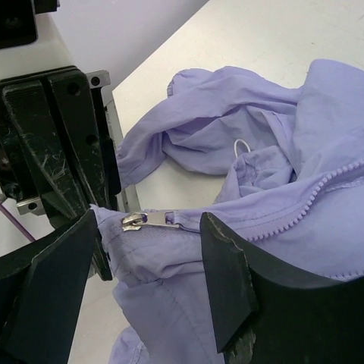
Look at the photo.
Give me the side offset to the lilac plastic zipper teeth seen at column 314, row 193, measured from the fingertips. Use cm.
Right: 9.7cm
How far away along the pointing direction is the lilac plastic zipper teeth seen at column 314, row 193 from the gripper fingertips, in cm?
~2.6cm
